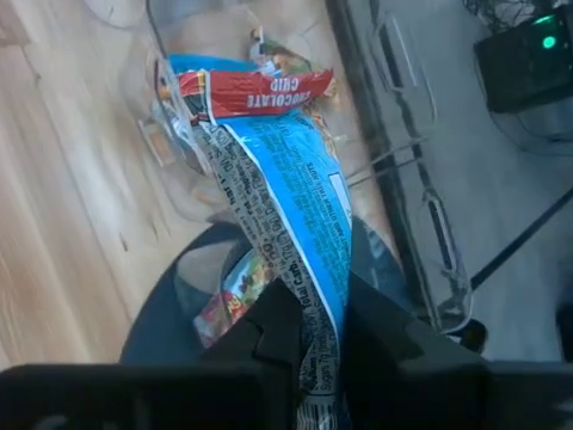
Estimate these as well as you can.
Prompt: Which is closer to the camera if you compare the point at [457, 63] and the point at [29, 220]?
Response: the point at [29, 220]

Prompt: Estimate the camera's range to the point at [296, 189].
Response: around 0.089 meters

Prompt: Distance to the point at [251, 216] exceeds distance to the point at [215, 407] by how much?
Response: around 0.053 meters

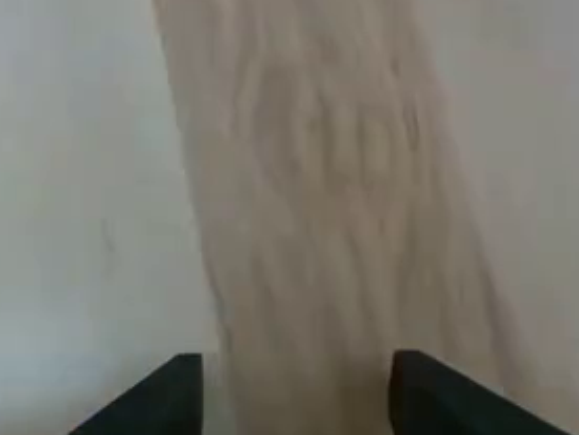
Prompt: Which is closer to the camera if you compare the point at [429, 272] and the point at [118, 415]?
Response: the point at [118, 415]

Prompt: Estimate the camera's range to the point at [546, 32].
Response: around 0.129 meters

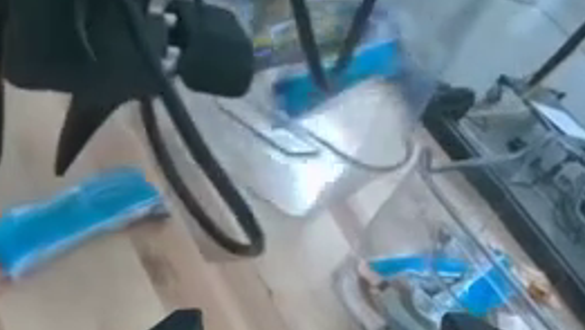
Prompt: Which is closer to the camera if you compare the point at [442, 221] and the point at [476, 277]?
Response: the point at [476, 277]

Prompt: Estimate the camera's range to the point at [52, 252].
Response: around 0.354 meters

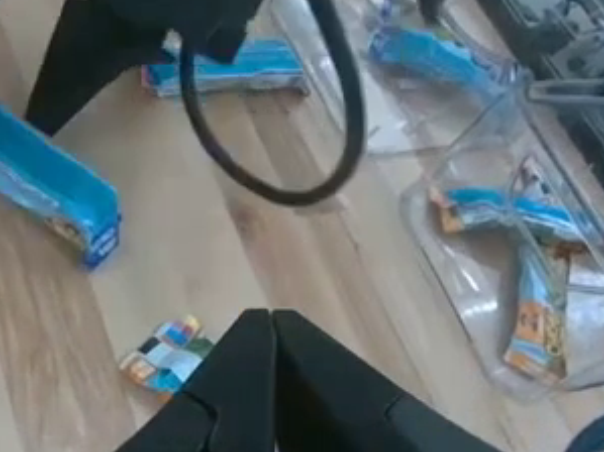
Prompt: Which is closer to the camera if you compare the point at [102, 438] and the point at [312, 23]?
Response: the point at [102, 438]

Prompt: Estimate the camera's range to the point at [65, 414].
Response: around 0.242 meters

